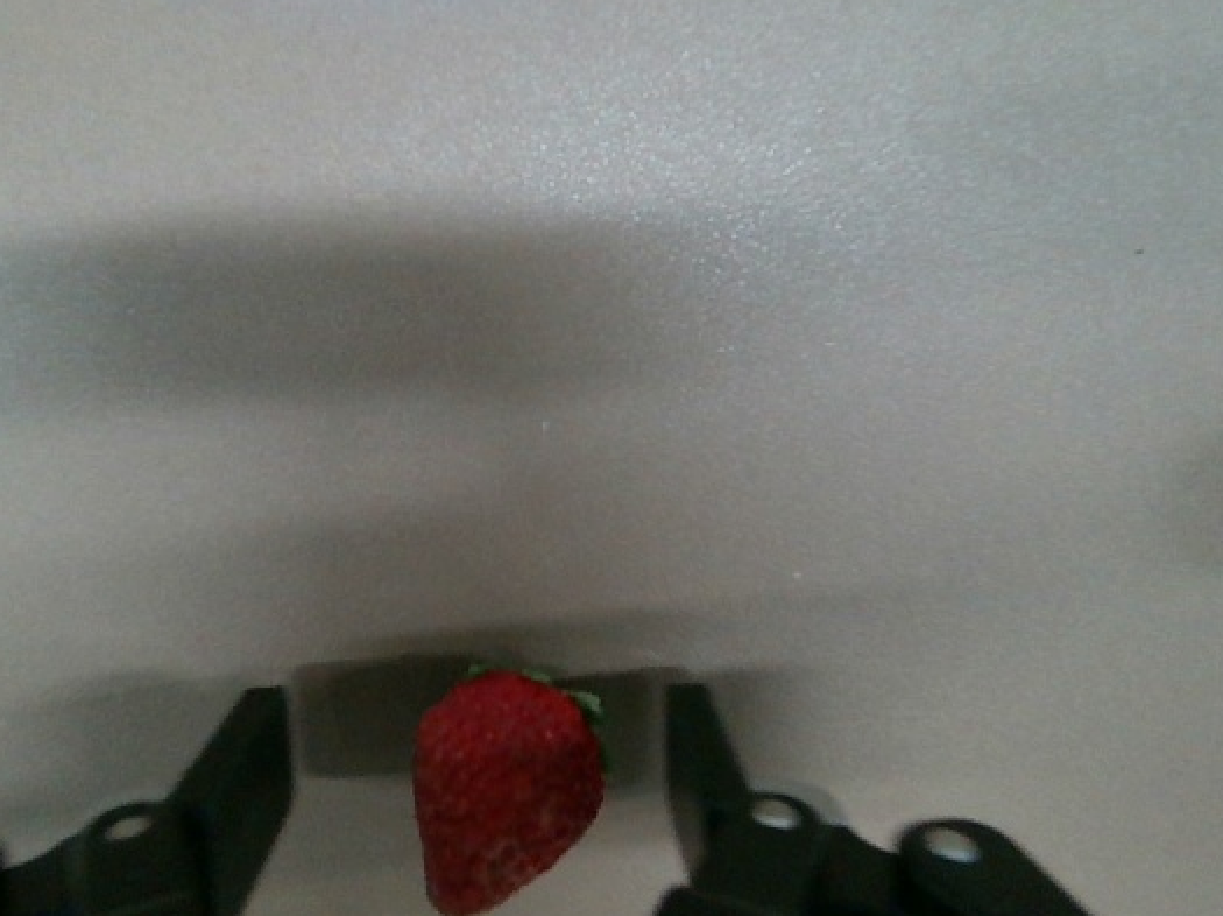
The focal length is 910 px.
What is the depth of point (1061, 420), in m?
0.148
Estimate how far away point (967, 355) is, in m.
0.146
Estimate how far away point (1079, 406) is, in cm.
14.7
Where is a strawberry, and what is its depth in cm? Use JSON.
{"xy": [509, 761], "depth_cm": 13.4}
